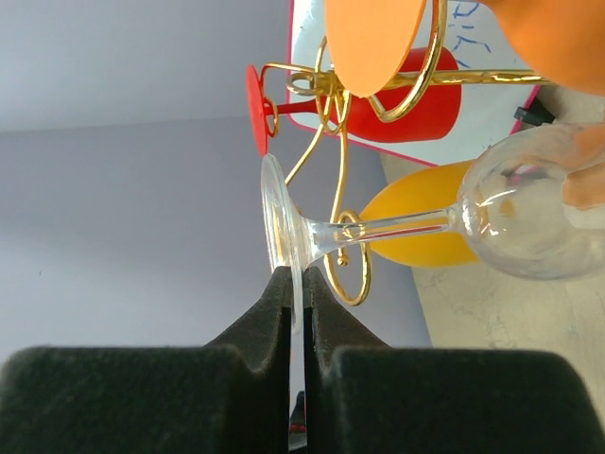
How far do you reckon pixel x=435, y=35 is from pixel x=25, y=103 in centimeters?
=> ~84.3 cm
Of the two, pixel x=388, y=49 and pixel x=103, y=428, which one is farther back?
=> pixel x=388, y=49
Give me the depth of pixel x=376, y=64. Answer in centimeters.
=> ~13.4 cm
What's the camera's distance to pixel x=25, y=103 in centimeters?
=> ~74.2 cm
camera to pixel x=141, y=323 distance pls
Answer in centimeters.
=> ~74.2 cm
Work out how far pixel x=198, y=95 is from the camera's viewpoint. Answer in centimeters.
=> ~81.3 cm
